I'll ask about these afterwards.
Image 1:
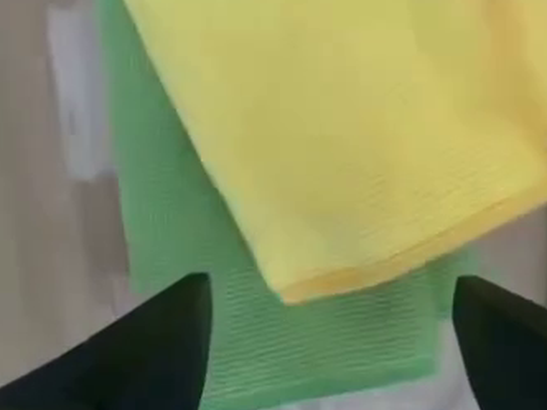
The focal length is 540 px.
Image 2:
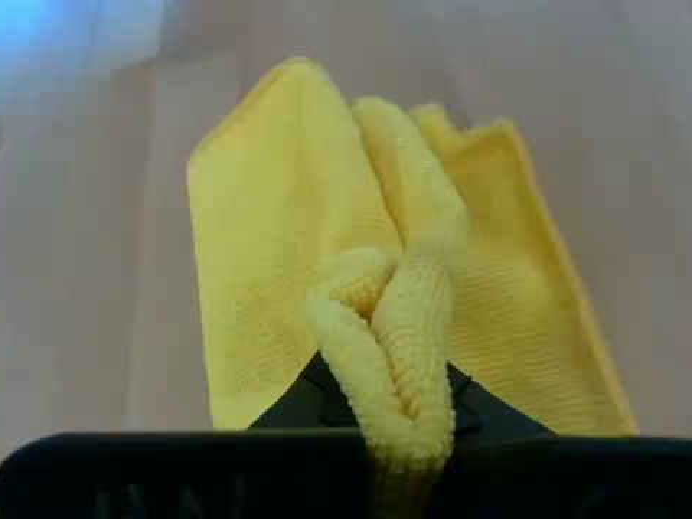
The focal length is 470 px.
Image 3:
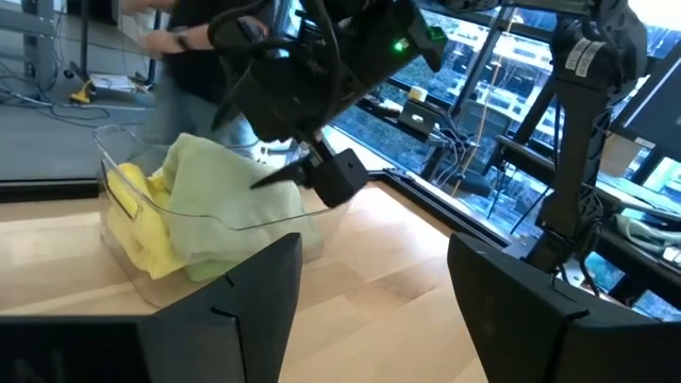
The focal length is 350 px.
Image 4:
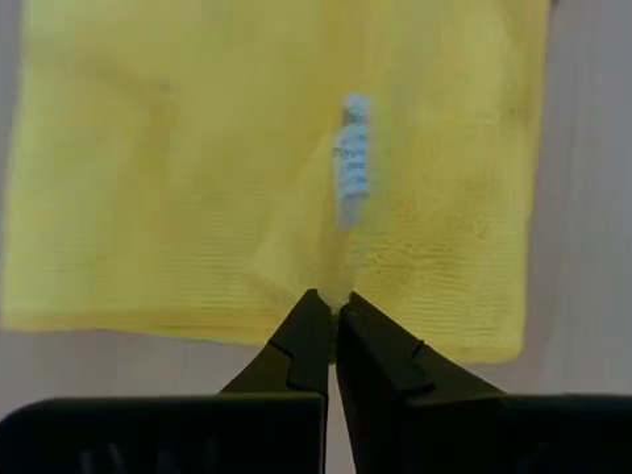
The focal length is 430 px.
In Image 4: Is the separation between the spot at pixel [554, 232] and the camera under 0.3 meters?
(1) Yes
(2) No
1
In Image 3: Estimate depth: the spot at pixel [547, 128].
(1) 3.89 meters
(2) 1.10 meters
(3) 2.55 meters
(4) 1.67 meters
2
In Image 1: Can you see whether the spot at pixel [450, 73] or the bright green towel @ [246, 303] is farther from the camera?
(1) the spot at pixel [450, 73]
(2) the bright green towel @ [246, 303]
2
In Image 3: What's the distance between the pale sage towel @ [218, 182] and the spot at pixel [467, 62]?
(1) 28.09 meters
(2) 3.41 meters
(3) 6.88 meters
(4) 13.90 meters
2
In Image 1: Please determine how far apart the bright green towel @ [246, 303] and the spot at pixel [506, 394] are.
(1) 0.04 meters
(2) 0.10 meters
2
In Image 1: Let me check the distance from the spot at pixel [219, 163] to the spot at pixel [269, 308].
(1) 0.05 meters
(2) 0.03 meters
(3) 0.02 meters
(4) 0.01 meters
1
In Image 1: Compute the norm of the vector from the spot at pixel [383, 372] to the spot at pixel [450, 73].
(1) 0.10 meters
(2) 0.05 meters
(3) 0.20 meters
1
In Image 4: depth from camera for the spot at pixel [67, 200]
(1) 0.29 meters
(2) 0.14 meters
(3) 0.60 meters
2
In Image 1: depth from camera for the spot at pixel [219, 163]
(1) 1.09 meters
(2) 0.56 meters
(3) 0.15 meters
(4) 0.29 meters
3
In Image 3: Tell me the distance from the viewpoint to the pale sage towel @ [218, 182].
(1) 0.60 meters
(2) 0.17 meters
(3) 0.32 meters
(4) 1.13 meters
3
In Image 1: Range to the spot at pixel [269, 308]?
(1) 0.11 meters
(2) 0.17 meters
2
